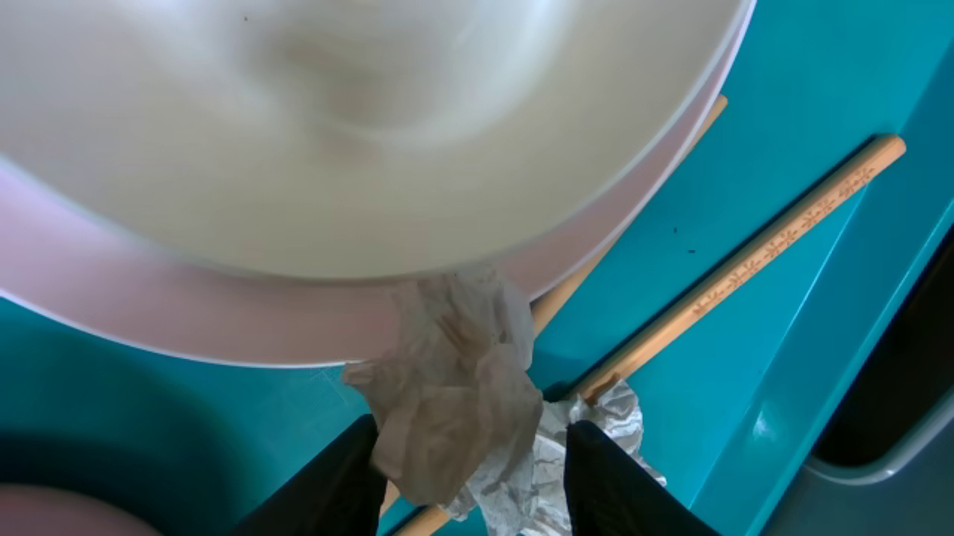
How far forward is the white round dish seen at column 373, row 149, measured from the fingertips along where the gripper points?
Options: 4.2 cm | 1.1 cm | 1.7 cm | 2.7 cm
4.2 cm
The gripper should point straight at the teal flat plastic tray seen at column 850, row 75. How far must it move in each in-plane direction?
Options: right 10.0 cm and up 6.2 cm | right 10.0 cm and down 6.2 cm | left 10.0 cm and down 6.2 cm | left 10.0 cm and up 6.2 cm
right 10.0 cm and up 6.2 cm
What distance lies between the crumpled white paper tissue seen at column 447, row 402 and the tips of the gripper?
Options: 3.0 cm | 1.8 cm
1.8 cm
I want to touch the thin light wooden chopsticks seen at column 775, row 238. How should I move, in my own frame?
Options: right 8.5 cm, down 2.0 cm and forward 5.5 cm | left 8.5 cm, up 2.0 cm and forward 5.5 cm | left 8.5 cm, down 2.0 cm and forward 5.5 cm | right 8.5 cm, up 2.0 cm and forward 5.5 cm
right 8.5 cm, up 2.0 cm and forward 5.5 cm
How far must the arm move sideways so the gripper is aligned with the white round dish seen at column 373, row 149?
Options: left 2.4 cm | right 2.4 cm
left 2.4 cm
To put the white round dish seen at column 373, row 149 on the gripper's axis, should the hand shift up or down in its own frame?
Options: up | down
up
